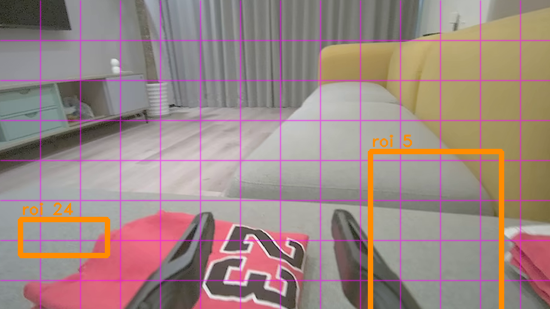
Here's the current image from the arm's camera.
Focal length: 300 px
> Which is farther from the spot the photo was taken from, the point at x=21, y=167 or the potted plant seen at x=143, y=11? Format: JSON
{"answer": "potted plant seen at x=143, y=11"}
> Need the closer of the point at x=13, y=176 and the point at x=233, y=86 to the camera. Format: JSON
{"answer": "point at x=13, y=176"}
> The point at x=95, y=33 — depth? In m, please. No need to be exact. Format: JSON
{"answer_m": 2.8}
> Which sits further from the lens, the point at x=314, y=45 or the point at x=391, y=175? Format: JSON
{"answer": "point at x=314, y=45"}
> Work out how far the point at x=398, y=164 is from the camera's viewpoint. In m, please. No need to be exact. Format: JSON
{"answer_m": 0.6}
